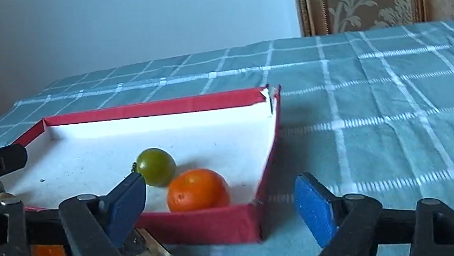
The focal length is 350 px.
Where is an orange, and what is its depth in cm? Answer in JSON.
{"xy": [194, 190], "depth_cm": 23.1}
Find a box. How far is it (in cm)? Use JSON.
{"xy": [83, 152], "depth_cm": 38.7}
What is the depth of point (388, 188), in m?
0.226
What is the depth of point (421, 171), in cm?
23.2
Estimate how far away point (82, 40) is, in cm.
94.0
